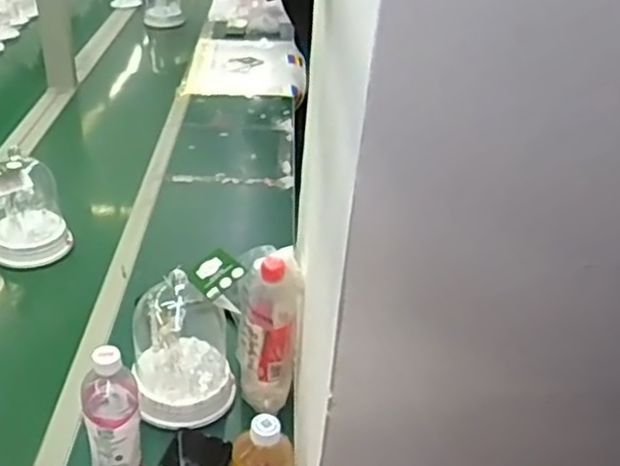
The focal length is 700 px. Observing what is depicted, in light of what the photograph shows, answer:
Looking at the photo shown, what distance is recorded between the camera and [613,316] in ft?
1.75

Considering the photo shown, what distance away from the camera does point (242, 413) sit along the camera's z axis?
0.97 metres

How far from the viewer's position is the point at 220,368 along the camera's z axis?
989 millimetres

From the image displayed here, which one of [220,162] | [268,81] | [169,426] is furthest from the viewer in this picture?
[268,81]

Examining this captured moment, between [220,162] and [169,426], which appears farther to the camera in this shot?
[220,162]

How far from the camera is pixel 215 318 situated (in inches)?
38.18

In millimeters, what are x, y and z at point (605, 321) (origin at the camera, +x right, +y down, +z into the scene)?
(210, 66, 535)

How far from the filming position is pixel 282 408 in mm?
951

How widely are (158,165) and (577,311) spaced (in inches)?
47.75

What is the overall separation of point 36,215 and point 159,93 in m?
1.00

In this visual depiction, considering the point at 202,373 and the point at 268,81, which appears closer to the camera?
the point at 202,373

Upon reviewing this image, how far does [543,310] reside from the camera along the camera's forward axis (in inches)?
21.42

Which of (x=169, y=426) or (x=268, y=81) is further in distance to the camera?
(x=268, y=81)

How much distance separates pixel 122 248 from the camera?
1281 millimetres

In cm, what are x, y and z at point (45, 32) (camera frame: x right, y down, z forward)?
(-74.9, -56.3, 191.1)

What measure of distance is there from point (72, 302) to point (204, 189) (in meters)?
0.40

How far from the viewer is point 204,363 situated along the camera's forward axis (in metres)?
0.99

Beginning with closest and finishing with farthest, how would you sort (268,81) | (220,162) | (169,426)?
(169,426)
(220,162)
(268,81)

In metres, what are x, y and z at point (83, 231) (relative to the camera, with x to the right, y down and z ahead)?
(-0.451, -0.003, 1.331)

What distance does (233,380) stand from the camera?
989 mm

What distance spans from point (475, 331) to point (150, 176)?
1.14 m

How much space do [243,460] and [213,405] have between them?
22.3cm
